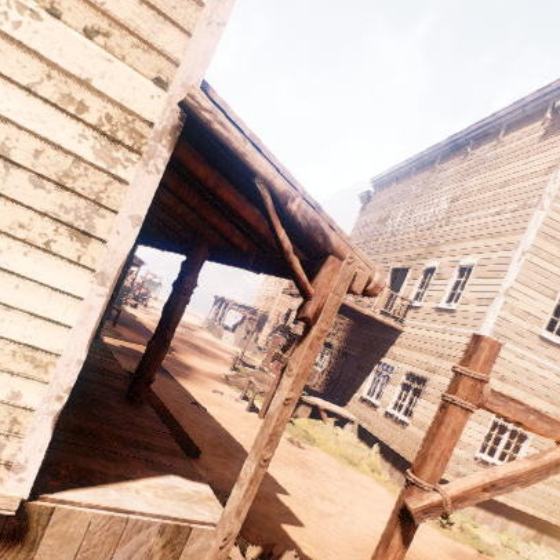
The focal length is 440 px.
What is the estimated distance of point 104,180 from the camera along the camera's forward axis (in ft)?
9.59

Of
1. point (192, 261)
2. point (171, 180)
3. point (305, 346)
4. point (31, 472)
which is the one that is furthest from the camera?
point (192, 261)

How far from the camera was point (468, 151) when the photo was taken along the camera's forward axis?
60.9ft

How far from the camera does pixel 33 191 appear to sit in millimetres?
2689

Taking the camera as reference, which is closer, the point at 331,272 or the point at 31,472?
the point at 31,472

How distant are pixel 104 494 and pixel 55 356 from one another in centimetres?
136

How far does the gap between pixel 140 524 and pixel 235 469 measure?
17.3ft

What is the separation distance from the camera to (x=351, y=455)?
1385cm

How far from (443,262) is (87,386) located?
1371cm

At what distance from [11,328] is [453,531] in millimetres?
11826

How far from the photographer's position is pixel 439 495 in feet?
10.1

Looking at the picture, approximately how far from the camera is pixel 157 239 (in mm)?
8997

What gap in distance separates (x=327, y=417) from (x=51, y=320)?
48.6 feet

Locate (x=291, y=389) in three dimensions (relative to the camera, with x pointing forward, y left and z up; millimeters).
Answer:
(3786, -85, -961)

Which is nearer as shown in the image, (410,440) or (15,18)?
(15,18)

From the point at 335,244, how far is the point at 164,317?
3.42 metres

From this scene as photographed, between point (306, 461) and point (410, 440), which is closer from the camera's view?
point (306, 461)

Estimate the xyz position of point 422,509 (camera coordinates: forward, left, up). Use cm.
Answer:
(303, -96, -158)

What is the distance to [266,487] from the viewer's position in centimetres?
813

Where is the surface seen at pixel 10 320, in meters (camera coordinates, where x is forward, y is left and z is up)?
(2.68, 1.78, -0.27)

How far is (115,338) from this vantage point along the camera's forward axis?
16.5 metres

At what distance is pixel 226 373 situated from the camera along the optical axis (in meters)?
20.7

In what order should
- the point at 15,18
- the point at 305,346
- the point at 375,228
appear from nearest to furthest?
1. the point at 15,18
2. the point at 305,346
3. the point at 375,228
